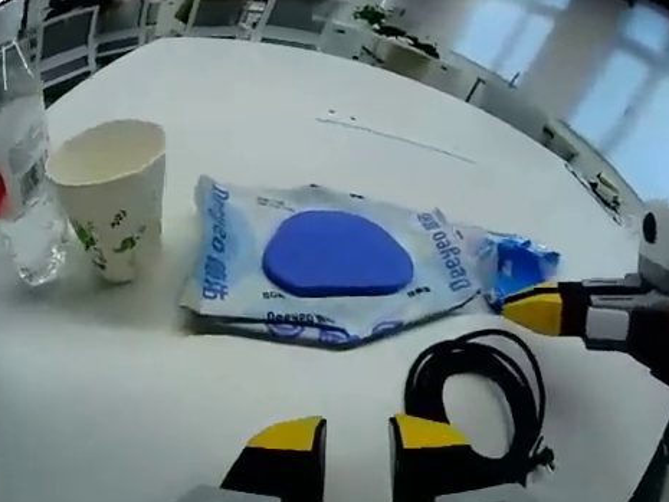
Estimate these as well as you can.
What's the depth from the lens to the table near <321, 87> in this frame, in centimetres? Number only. 51.9
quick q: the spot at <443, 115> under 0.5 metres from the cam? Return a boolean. False
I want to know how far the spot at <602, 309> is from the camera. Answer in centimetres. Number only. 13.6
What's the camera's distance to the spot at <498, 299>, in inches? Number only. 9.4
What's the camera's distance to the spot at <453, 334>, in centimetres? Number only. 20.5
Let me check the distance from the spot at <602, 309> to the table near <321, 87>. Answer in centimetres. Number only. 55.3
